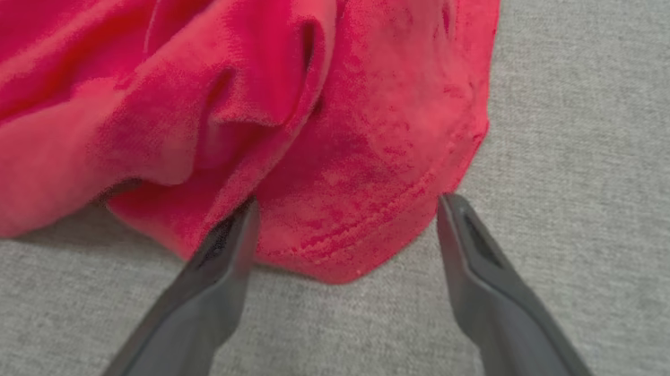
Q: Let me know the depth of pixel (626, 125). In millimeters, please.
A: Roughly 137mm.
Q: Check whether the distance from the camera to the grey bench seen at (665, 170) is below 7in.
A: Yes.
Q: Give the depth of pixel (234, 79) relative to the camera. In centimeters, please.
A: Roughly 8cm.
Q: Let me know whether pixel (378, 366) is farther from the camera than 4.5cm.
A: Yes.
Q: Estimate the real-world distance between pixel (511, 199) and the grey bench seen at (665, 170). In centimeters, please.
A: Roughly 5cm.
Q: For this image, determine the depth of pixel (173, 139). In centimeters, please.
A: Roughly 9cm.
